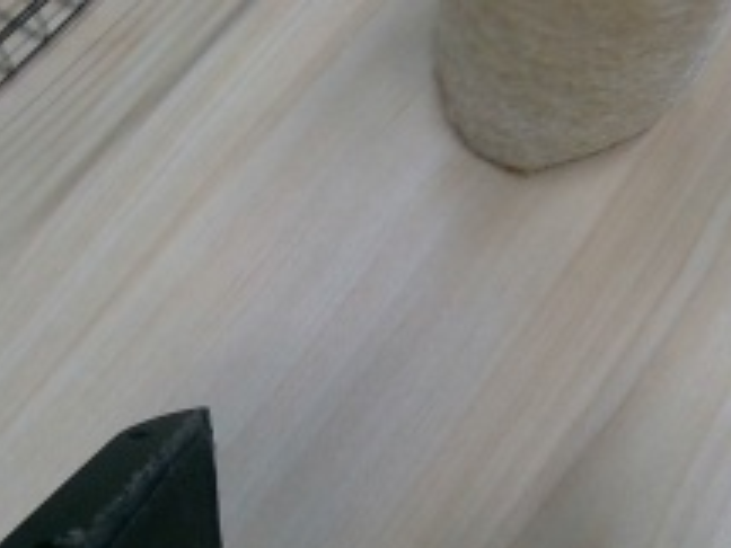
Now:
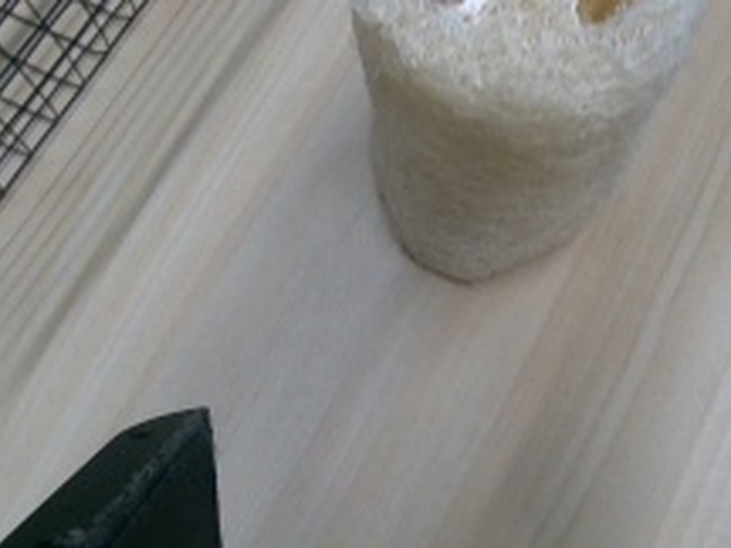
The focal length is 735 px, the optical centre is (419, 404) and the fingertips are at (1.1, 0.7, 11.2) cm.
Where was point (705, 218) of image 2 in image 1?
out of view
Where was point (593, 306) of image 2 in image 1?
[651, 211]
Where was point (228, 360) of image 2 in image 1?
[261, 223]
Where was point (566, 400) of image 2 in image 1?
[614, 300]
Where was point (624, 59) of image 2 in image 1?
out of view
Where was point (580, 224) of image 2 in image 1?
[648, 115]
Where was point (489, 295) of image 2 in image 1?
[541, 188]
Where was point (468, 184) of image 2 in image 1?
[542, 29]
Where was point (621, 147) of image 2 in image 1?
[709, 10]
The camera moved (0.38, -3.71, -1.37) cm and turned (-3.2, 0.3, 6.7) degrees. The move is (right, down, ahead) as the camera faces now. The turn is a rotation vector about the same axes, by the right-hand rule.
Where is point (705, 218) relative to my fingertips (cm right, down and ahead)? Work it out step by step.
In image 1: out of view, so can't triangulate
Depth by eye ≈ 19.0 cm
Right of the camera = (x - centre x) * depth / focal length = (705 - 419) * 19.0 / 735 = 7.4 cm
Down from the camera = (y - centre y) * depth / focal length = (218 - 404) * 19.0 / 735 = -4.8 cm
Offset = (right, down, depth) - fingertips = (7.4, -4.8, 19.0) - (1.1, 0.7, 11.2) = (6.3, -5.5, 7.8) cm
Between the fingers? no
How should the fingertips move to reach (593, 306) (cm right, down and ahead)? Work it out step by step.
In image 1: (651, 211)
Lens distortion: small
Corrected for the turn = (651, 211) rotated by (3.2, -0.3, -6.7) degrees = (624, 141)
Disparity in y = 141 - 306 = -165 px
Pixels from centre = 141 - 404 = -263 px
Depth = (focal length * move down - pixels from centre * move ahead) / disparity = (735 * (-3.71) - (-263) * (-1.37)) / (-165) = (-2726.85 - 360.31) / (-165) = -3087.16 / (-165) = 18.7 cm
Right of the camera = (x - centre x) * depth / focal length = (593 - 419) * 18.7 / 735 = 4.4 cm
Down from the camera = (y - centre y) * depth / focal length = (306 - 404) * 18.7 / 735 = -2.5 cm
Offset = (right, down, depth) - fingertips = (4.4, -2.5, 18.7) - (1.1, 0.7, 11.2) = (3.3, -3.2, 7.5) cm
Between the fingers? no
